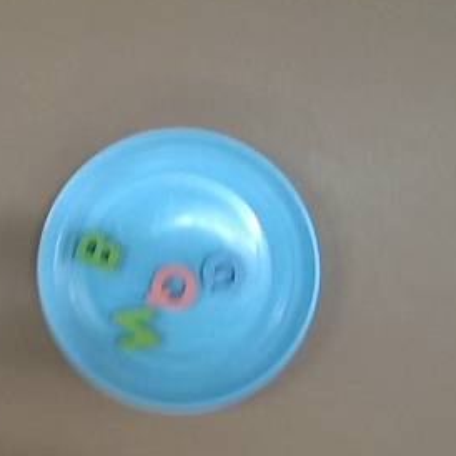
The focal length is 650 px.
Looking at the picture, what's the actual width of the blue plate? I need it in m. Digits only.
=> 0.198
